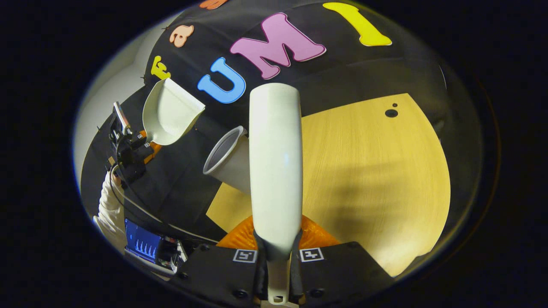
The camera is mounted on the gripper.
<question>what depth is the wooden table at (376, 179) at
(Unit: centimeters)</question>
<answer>Somewhere near 30.1 centimeters.</answer>
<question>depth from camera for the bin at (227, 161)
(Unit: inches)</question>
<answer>The camera is 16.3 inches from the bin at (227, 161).</answer>
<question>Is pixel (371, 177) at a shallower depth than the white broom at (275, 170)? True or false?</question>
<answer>false</answer>
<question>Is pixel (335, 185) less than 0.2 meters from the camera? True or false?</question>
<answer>false</answer>
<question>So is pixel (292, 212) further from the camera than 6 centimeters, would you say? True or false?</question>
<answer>true</answer>
